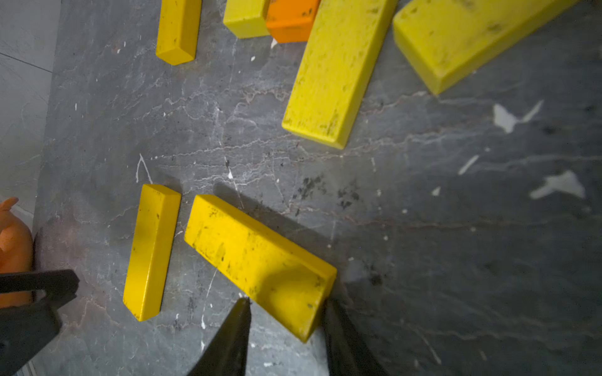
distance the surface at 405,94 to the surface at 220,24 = 132mm.
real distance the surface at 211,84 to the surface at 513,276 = 175mm.
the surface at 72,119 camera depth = 292mm.
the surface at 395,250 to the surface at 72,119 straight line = 417mm.
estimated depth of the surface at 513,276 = 67mm.
